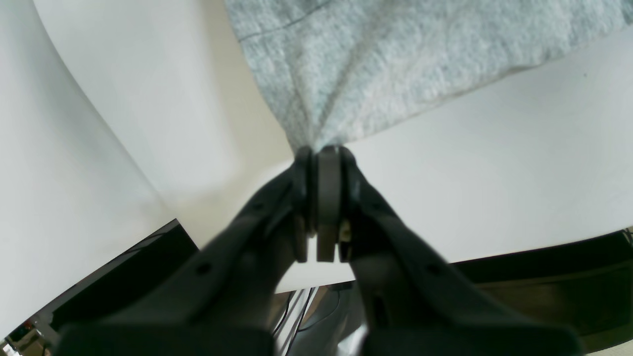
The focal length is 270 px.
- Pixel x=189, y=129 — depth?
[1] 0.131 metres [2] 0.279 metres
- 2
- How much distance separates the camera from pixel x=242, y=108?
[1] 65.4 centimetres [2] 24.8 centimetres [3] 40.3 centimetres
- 2
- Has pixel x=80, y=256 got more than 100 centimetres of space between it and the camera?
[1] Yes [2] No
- 2
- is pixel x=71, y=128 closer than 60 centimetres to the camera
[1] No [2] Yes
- 2
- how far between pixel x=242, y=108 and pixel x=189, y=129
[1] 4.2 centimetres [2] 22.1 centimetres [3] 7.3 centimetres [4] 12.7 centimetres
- 3
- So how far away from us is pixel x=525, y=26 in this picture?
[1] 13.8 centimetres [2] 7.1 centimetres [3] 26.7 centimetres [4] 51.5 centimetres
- 1
